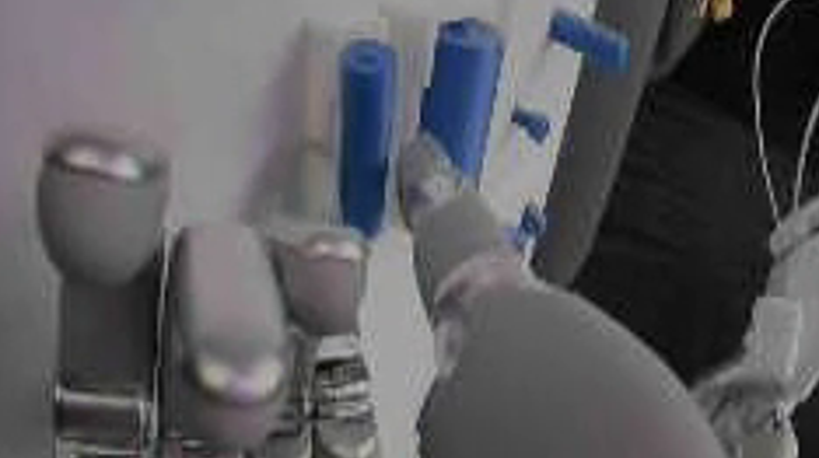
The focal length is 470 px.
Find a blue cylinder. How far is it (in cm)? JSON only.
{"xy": [460, 89], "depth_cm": 14.5}
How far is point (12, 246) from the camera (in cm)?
8.1
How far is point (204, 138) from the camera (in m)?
0.11
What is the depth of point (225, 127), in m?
0.12
